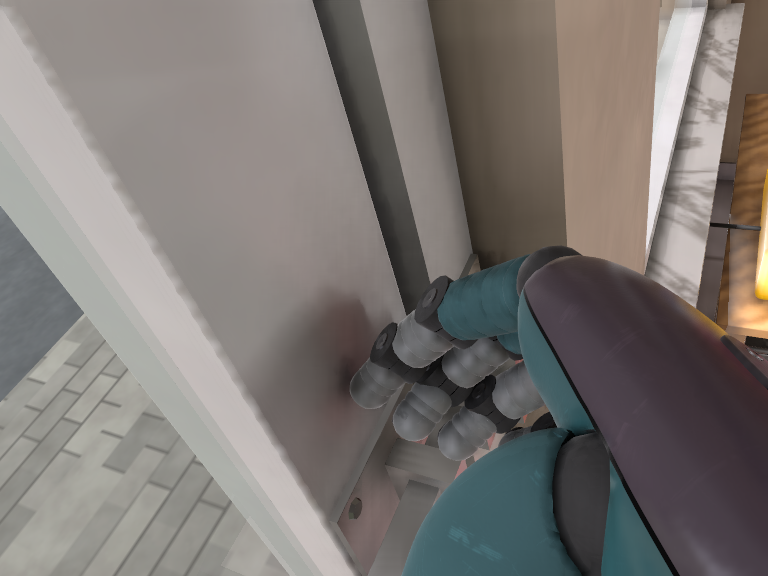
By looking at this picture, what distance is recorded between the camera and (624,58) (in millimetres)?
315

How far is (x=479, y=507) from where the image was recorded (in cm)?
9.9

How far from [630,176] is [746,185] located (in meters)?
1.035

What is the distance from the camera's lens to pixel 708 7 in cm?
158.6

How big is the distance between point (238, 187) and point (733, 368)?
0.355 feet

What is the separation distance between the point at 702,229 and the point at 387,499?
983mm

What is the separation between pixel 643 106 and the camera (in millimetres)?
406

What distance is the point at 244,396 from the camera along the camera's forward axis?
167mm

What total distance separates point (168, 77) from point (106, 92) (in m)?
0.016

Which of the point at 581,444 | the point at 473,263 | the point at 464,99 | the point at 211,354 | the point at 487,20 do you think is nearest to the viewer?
the point at 581,444

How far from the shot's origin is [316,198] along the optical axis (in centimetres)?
18.2

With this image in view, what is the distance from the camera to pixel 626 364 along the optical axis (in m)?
0.099

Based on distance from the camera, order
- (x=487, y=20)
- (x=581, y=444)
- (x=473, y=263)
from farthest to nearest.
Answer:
(x=473, y=263), (x=487, y=20), (x=581, y=444)

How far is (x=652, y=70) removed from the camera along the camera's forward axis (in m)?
0.423

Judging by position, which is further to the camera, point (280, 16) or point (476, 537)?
point (280, 16)

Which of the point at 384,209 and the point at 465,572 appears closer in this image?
the point at 465,572

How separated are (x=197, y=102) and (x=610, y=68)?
21.1 cm

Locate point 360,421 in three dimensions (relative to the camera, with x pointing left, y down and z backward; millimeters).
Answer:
(8, 46, -225)

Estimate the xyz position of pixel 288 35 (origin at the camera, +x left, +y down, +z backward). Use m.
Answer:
(0.024, -0.063, -0.161)

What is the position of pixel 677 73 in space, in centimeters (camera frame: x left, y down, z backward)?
(-61.4, -44.9, -136.1)

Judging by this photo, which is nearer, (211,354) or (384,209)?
(211,354)

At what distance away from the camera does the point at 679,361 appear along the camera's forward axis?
0.096 m

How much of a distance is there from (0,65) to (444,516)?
105 millimetres
